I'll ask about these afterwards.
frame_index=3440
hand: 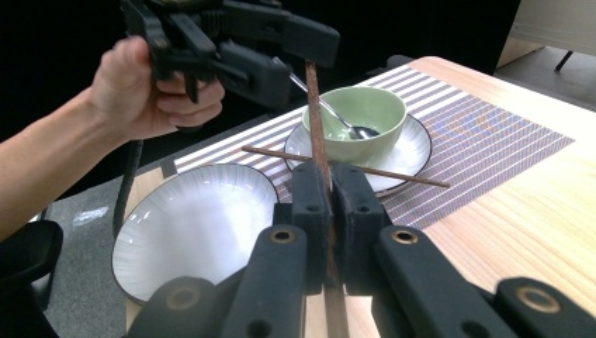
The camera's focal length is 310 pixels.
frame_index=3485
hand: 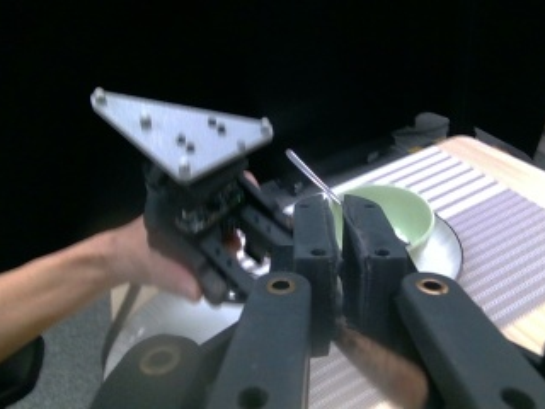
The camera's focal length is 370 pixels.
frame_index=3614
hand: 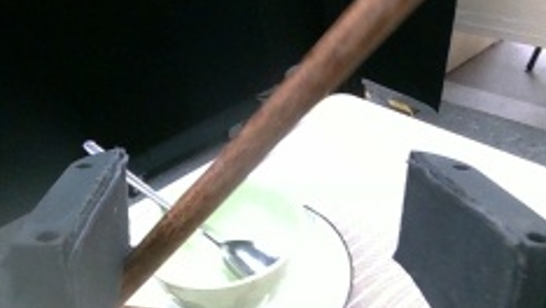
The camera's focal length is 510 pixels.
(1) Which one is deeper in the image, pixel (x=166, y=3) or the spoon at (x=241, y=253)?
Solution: pixel (x=166, y=3)
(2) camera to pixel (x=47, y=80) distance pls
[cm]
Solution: approx. 123.5 cm
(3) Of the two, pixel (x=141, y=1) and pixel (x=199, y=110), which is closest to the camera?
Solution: pixel (x=141, y=1)
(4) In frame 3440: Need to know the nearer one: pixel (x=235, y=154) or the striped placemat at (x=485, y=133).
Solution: the striped placemat at (x=485, y=133)
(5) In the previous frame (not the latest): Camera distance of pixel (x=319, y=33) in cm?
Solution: approx. 131.3 cm
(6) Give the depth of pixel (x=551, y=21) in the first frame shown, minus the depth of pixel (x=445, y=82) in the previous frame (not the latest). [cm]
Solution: -26.3 cm
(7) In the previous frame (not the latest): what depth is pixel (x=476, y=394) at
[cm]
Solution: approx. 4.5 cm
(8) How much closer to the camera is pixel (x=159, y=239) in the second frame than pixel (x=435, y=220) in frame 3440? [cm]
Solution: 9.1 cm
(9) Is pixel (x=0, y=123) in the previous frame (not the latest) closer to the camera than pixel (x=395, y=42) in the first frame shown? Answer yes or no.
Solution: yes
